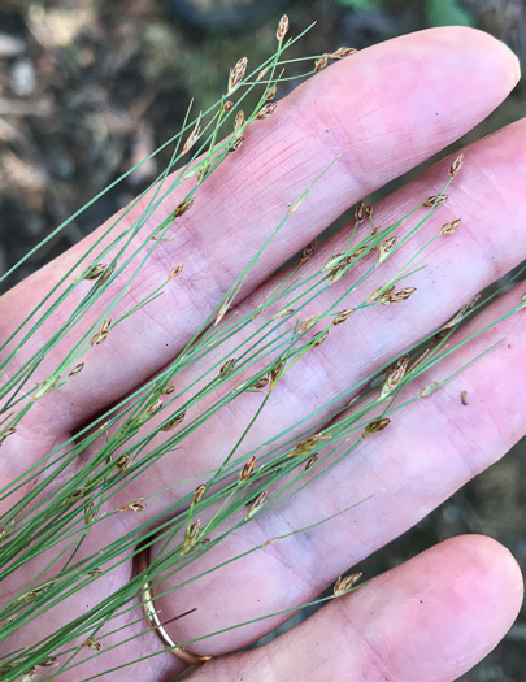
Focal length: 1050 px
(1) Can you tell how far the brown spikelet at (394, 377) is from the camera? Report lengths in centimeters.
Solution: 14.6 cm
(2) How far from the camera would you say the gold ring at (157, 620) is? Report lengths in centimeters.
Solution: 16.3 cm
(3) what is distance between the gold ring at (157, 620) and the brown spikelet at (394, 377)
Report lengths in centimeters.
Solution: 5.4 cm
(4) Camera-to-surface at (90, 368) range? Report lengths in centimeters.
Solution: 16.4 cm
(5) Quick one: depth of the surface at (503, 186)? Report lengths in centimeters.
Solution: 16.1 cm
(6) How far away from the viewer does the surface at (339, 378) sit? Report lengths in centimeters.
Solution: 16.4 cm
